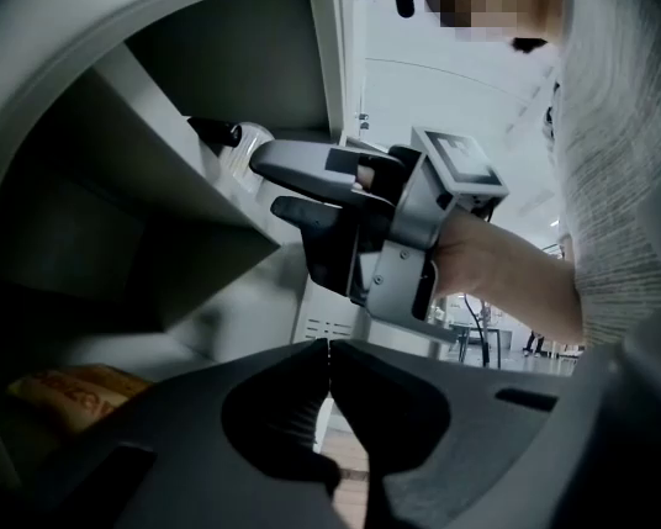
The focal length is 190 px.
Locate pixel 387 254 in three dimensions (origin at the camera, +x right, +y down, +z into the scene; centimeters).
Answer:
(3.8, -0.6, 12.1)

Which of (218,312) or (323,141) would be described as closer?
(218,312)

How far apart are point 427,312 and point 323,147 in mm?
139

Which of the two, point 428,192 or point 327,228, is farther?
point 327,228

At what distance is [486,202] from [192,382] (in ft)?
0.668

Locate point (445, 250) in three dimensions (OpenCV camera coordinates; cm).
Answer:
(8.7, -1.0, 12.8)

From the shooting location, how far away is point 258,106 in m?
0.266

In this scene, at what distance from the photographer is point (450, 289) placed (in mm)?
129

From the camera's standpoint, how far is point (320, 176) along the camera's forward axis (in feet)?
0.391

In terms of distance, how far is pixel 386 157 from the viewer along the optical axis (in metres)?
0.118

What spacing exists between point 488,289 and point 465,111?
2113 millimetres

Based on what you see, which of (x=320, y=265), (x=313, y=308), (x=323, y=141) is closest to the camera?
(x=320, y=265)

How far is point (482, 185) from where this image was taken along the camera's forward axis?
0.110 metres

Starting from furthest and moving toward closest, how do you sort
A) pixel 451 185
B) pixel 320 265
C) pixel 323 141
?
pixel 323 141 > pixel 320 265 > pixel 451 185

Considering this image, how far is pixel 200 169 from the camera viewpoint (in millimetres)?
100

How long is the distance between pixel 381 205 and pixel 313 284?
157mm

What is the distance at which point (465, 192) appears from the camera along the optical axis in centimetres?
10.8

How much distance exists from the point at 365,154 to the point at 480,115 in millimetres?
2169

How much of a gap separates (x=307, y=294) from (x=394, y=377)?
19.1 centimetres

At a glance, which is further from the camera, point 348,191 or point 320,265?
point 320,265

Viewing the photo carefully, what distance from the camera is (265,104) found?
0.855 ft

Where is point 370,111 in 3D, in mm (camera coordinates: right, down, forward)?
(392, -1481, 1459)

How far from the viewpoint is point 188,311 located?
25.7cm
